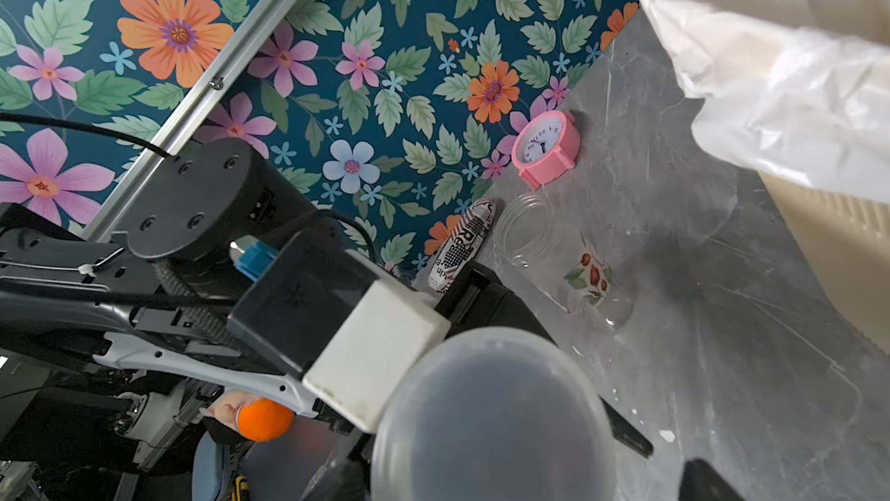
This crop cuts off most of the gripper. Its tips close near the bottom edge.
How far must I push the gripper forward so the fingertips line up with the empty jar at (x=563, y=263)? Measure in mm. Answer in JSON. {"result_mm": 265}
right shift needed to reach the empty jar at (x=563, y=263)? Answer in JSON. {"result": true}
